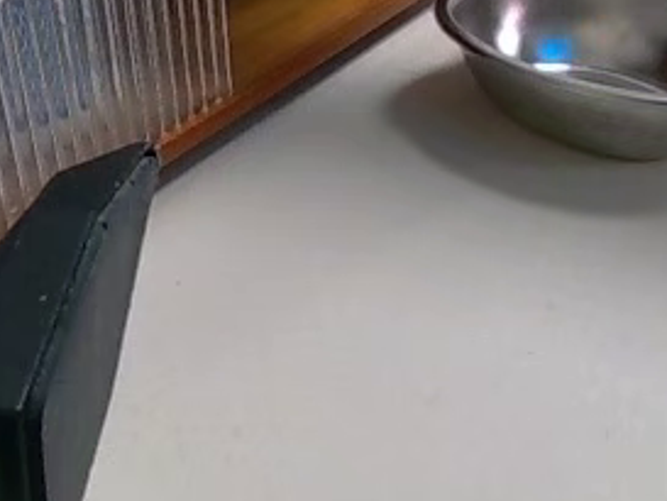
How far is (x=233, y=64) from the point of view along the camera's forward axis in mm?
385

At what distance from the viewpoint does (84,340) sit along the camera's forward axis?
0.269 feet

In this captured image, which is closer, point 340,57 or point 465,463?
point 465,463

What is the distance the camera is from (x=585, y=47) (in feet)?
1.392

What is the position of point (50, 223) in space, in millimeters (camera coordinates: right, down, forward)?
(-25, -3, 86)

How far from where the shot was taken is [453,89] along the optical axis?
414mm

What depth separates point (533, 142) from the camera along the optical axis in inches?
14.82

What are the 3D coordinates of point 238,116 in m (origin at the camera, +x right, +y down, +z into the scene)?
(-0.037, -0.053, 0.375)

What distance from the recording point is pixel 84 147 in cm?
31.5

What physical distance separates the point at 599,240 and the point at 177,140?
15.1 centimetres

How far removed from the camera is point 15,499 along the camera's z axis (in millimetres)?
75

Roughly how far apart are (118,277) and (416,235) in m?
0.241

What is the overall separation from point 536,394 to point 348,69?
211 mm

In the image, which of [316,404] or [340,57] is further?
[340,57]

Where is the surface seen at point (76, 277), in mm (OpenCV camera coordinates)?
(-21, 2, 80)

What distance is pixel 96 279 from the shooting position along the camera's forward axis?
84 mm

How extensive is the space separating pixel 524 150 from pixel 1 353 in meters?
0.317

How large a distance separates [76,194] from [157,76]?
0.250 meters

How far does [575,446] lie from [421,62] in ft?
0.753

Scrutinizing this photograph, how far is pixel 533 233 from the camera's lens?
0.329 meters
